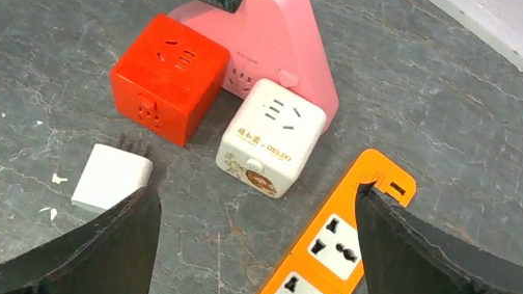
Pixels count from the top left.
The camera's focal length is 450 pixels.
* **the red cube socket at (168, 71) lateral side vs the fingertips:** left
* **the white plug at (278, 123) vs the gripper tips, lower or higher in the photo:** higher
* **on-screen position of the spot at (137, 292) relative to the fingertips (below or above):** below
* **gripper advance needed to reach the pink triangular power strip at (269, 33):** 0.150 m
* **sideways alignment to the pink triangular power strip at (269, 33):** 0.006 m to the right
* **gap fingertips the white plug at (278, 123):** 0.155 m
